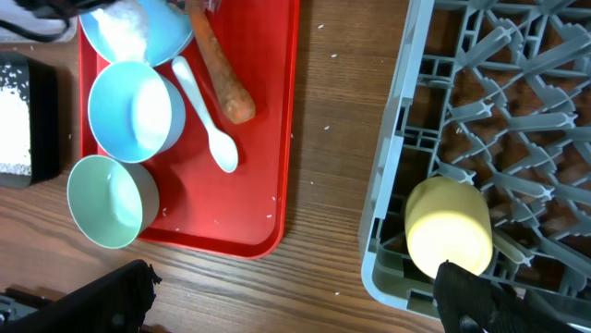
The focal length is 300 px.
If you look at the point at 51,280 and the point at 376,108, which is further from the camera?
the point at 51,280

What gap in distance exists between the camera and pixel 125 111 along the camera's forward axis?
0.391 m

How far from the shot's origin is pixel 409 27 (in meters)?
0.255

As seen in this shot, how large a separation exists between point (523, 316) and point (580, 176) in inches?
12.52

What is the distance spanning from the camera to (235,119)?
330 millimetres

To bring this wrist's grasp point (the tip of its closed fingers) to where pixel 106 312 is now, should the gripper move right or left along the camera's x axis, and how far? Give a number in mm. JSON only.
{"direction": "left", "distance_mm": 46}

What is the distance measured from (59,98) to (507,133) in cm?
57.1

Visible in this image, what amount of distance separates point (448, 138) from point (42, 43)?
555 millimetres

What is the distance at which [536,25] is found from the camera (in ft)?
0.888

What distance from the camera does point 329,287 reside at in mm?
358

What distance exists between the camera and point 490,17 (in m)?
0.276

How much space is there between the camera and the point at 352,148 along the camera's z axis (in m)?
0.336

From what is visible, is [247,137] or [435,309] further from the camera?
[247,137]

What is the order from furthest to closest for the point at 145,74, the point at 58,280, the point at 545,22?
1. the point at 58,280
2. the point at 145,74
3. the point at 545,22

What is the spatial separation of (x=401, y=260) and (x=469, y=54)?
0.678ft

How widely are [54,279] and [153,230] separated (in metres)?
0.219

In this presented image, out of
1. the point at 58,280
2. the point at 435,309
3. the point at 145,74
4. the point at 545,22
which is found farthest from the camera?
the point at 58,280

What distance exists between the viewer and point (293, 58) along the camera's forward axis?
1.077 ft

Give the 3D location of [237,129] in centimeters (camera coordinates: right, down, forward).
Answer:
(-6.7, -4.3, 36.5)

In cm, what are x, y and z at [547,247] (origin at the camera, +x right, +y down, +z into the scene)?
(23.4, 7.5, 27.3)

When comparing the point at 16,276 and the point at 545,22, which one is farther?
the point at 16,276

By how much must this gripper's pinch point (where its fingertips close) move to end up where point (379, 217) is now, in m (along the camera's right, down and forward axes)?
(0.069, 0.006, 0.143)

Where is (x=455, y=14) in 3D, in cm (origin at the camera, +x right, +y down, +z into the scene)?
(16.2, -15.0, 29.5)

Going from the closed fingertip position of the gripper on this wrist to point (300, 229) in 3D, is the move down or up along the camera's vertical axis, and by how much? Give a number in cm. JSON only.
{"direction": "down", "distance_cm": 4.2}

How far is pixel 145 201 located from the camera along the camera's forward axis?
35.7 cm

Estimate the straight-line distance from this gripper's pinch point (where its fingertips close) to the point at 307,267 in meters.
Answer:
0.283

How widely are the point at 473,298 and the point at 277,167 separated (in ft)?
0.954
